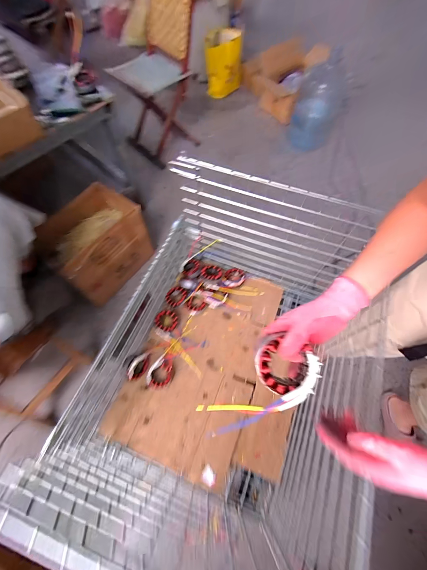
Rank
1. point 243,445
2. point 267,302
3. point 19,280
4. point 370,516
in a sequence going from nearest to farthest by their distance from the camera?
point 370,516 → point 19,280 → point 243,445 → point 267,302

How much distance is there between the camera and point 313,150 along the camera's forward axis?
58.15 inches

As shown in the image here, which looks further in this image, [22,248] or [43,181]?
[43,181]

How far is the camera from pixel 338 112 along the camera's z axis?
5.020 ft

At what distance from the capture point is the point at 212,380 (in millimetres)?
892

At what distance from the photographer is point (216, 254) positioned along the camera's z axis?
3.356ft

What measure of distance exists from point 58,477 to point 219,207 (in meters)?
0.766

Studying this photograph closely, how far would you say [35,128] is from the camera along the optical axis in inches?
30.21

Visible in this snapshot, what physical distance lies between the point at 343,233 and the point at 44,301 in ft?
3.830

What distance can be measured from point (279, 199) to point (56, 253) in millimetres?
917

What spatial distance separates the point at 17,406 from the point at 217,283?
2.802 feet

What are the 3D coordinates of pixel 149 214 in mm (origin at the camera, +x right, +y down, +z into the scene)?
(-371, -409, 1441)

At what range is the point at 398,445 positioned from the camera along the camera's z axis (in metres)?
0.290

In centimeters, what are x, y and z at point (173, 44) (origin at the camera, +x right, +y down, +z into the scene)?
(-19.4, -115.6, 119.2)

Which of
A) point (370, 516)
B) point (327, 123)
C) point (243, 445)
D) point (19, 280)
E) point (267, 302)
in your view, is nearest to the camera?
point (370, 516)

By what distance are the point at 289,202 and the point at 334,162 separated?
3.900ft

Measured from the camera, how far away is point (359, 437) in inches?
11.41

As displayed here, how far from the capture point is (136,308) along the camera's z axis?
805 mm

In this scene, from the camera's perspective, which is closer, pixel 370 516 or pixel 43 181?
pixel 370 516

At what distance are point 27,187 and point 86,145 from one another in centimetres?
56.7

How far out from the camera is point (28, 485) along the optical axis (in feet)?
1.478

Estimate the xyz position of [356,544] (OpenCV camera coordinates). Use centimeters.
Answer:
(20.6, 37.4, 35.7)

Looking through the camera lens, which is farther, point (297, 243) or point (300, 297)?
point (300, 297)
